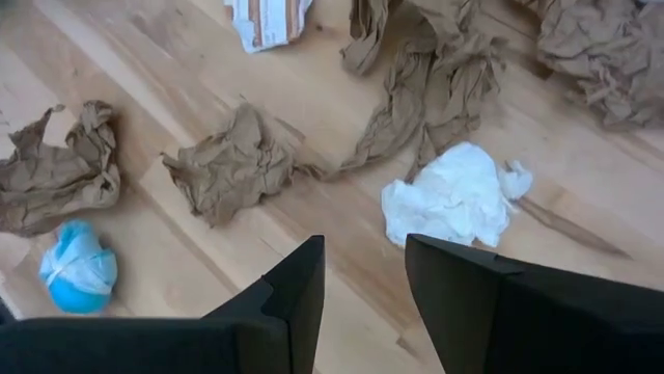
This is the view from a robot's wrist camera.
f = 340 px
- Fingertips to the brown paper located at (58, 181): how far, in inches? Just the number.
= 9.3
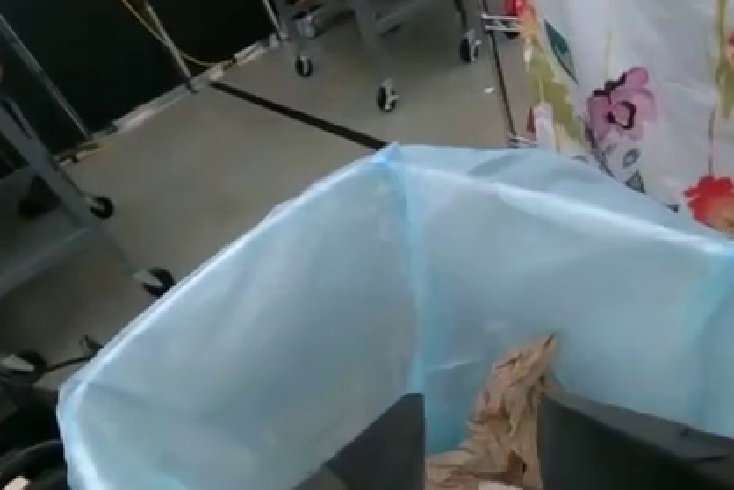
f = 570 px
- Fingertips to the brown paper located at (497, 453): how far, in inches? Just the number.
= 6.1
